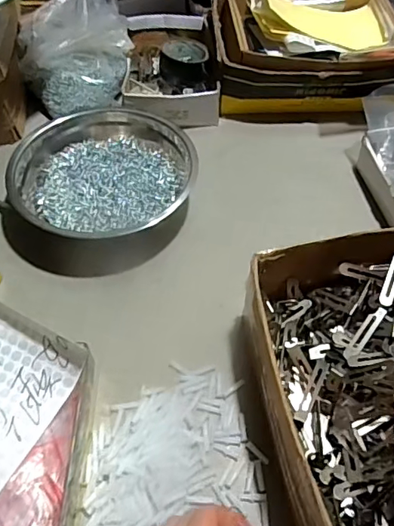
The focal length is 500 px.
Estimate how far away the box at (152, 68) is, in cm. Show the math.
Endpoints: (177, 14), (178, 126)
Physical size: about 19.7 cm
Apparent size = sqrt((178 - 177)^2 + (126 - 14)^2) = 112 px
Depth = focal length * physical size / apparent size = 500 * 19.7 / 112 = 87.9 cm
